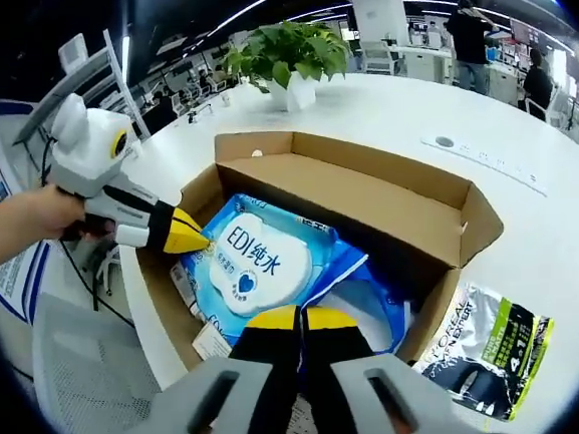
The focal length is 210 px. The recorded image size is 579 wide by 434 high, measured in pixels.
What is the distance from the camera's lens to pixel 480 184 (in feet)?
0.734

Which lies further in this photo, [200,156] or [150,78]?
[150,78]

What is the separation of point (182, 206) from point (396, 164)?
0.940ft

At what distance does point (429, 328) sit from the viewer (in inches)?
3.16

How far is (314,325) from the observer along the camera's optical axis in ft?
0.281

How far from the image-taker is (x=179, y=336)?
12.8cm

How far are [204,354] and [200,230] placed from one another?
0.129 meters

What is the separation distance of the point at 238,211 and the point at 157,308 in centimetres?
12.5

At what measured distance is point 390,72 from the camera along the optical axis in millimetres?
2254

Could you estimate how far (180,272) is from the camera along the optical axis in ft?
0.758

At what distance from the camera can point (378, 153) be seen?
25.9 centimetres

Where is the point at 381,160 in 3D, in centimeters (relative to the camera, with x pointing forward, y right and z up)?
(25.8, 12.4, 7.6)

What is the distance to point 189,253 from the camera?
202mm

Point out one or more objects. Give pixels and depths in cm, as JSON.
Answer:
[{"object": "open shoe box", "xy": [380, 201], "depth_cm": 18.4}]

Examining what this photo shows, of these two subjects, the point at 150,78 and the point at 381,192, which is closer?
the point at 381,192

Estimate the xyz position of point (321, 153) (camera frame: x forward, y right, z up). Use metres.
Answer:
(0.324, 0.051, 0.101)

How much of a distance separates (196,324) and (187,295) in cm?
4.0

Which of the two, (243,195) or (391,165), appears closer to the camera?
(243,195)
